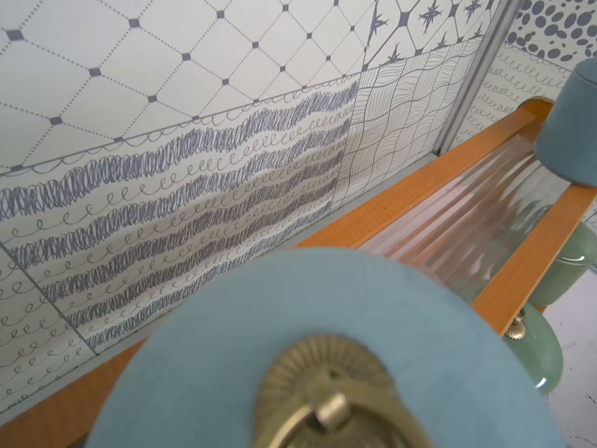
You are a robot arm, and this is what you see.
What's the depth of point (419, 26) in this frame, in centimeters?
Around 43.6 centimeters.
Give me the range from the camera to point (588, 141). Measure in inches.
I'd say 8.7 inches.
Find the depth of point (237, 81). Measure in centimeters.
It's 30.5 centimeters away.
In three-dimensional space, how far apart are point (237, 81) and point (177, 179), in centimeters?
They're about 11.4 centimeters apart.
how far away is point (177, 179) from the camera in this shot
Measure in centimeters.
Roughly 33.5 centimeters from the viewpoint.
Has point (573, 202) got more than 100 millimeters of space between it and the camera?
Yep
